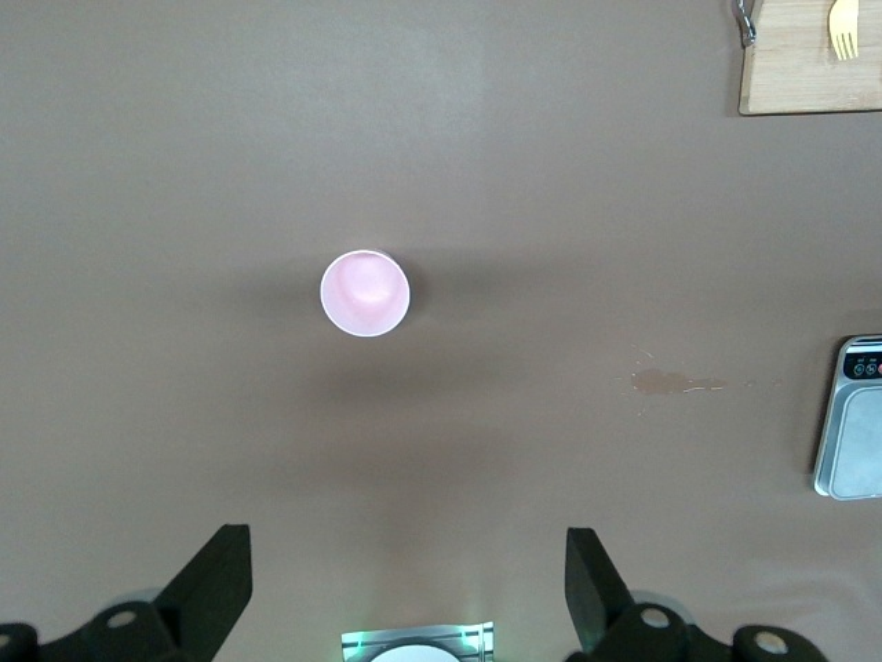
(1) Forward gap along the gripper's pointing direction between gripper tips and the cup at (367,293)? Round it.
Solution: 15in
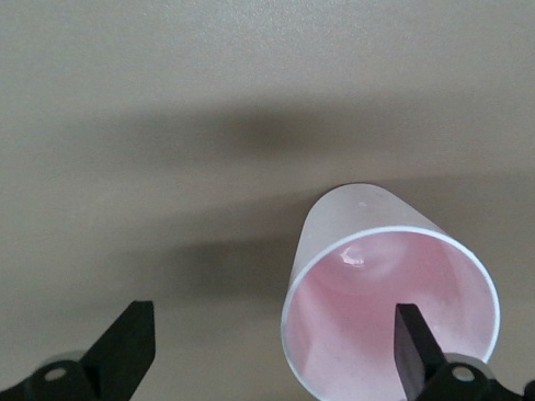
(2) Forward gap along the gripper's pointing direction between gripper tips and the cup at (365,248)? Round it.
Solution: 2in
